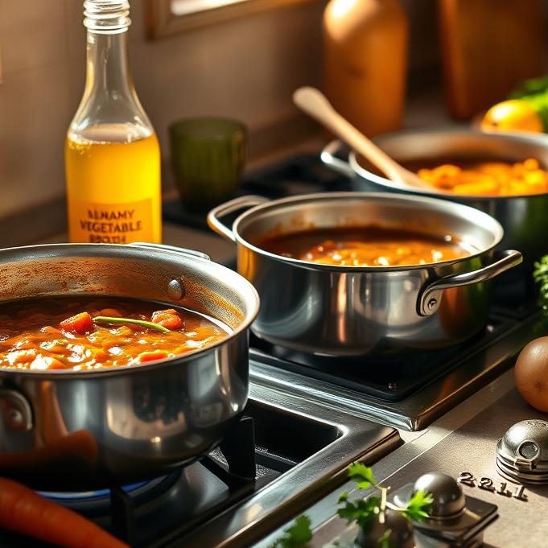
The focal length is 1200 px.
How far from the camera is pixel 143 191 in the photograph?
1406 mm

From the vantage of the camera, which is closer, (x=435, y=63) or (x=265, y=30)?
(x=265, y=30)

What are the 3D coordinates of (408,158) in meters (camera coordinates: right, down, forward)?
(0.19, -0.17, 1.71)

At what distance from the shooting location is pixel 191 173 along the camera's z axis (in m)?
1.68

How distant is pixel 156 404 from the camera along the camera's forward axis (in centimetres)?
90

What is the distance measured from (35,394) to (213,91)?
3.59 ft

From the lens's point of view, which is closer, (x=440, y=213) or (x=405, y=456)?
(x=405, y=456)

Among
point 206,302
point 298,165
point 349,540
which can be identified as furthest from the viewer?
point 298,165

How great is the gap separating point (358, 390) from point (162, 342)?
0.85 ft

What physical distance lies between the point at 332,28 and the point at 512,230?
2.15 ft

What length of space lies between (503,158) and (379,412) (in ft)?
2.14

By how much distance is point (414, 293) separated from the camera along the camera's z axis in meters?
1.17

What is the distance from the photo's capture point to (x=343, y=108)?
1998 millimetres

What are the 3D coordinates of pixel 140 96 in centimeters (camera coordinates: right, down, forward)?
(-20, -26, 175)

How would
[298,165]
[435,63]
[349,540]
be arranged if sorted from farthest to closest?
[435,63]
[298,165]
[349,540]

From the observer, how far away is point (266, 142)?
205 cm

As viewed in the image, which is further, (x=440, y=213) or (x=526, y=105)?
(x=526, y=105)

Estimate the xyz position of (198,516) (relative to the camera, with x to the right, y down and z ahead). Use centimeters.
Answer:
(-6, 20, 98)

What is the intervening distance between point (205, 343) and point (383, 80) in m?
1.04

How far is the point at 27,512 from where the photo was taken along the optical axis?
906mm

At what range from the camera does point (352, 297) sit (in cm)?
117

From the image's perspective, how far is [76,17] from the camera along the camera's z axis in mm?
1595

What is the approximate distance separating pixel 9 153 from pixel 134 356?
64 centimetres
